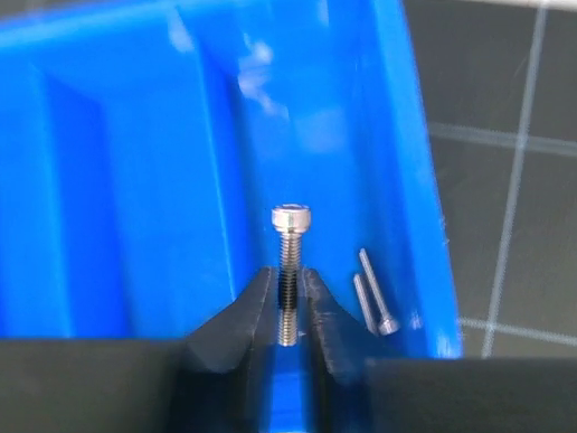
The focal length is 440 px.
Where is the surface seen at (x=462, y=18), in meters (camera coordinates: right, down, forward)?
(0.102, -0.116, 0.255)

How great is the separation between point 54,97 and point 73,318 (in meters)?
0.11

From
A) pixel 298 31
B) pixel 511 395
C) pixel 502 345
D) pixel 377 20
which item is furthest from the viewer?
pixel 502 345

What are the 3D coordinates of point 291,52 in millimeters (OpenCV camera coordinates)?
(2, -90, 240)

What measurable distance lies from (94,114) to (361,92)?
0.521ft

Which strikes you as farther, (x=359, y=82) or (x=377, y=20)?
(x=359, y=82)

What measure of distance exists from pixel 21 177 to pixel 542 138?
314mm

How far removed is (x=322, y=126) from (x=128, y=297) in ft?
0.50

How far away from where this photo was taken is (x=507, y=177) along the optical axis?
247 millimetres

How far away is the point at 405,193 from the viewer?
0.568ft

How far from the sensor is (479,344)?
24.4 cm

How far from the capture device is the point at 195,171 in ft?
0.86

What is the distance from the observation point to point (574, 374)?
0.03 m

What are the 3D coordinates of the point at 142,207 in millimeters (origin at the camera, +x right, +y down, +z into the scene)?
(-87, -5, 263)

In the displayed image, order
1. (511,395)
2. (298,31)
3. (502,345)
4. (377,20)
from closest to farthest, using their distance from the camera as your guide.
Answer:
(511,395) → (377,20) → (298,31) → (502,345)

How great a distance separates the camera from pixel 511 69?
0.25 m

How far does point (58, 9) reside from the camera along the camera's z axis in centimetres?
28.7

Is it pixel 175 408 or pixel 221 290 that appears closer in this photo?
pixel 175 408

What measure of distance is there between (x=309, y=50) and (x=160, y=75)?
8.4cm

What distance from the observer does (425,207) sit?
0.17 metres

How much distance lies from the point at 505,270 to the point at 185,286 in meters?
0.18

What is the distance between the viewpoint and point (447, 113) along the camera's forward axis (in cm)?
25.3
